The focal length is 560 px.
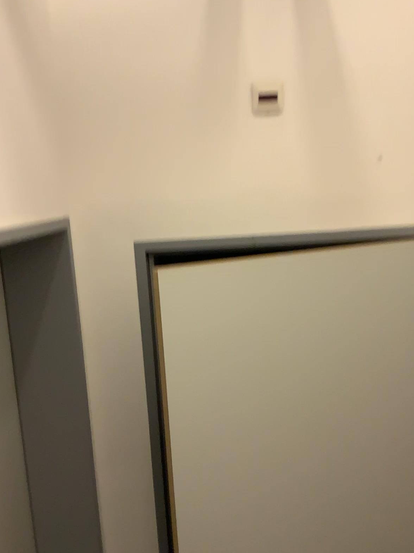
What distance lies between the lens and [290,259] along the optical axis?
143 centimetres

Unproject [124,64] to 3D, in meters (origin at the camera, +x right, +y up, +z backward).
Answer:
(-0.23, 0.60, -1.59)

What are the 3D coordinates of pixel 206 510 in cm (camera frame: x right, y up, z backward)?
(0, -60, -143)

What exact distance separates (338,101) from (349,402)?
0.86 metres

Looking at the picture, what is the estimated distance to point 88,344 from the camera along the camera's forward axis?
5.65 ft

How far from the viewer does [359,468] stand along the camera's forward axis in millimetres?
1608

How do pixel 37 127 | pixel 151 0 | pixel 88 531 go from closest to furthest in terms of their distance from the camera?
pixel 37 127 < pixel 151 0 < pixel 88 531

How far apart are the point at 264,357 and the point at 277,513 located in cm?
44

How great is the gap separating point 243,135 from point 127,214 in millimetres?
412

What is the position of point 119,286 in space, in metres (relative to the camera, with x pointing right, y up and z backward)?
(-0.27, -0.03, -1.71)

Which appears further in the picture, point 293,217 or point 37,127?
point 293,217

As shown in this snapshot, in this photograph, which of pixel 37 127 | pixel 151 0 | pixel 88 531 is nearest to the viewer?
pixel 37 127

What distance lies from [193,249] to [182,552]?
775 millimetres

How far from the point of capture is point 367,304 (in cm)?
155

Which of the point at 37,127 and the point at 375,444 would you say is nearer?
the point at 37,127

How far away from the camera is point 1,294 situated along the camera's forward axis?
1544 millimetres

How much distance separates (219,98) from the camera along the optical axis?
1603 millimetres

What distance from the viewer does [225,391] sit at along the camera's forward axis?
1411 millimetres

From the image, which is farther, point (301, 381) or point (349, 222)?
point (349, 222)

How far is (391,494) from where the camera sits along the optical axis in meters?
1.67

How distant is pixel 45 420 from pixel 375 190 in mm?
1180

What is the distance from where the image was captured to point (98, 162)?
164 centimetres

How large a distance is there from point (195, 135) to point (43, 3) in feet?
1.81
